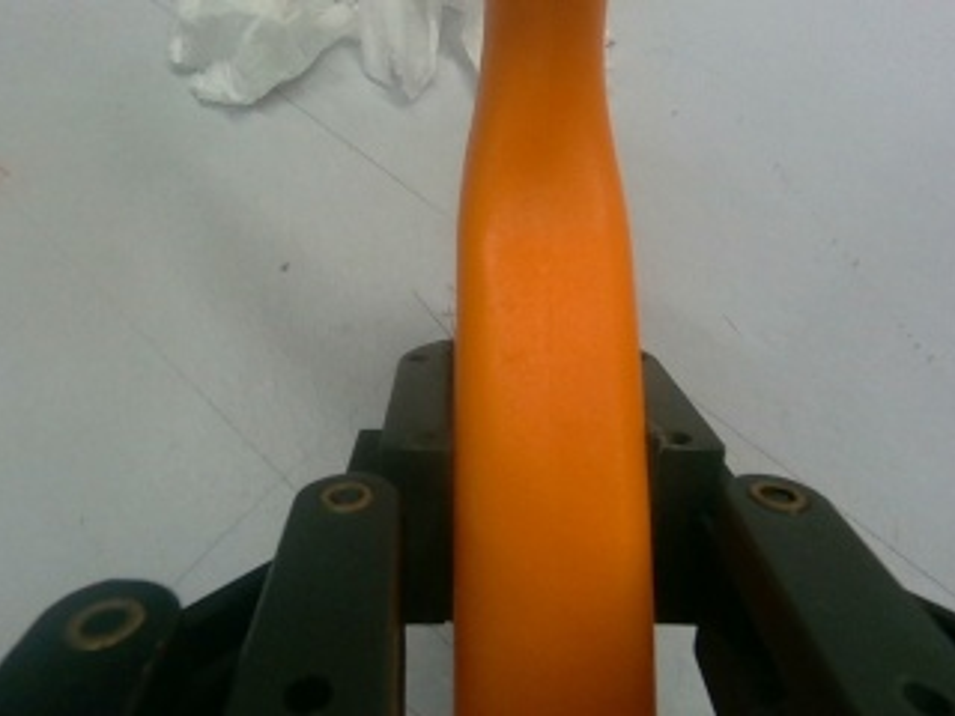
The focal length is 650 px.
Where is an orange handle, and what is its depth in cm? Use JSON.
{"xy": [556, 610], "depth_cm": 6.9}
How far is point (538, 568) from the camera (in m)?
0.070
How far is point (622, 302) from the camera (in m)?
0.078
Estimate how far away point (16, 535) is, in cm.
17.4
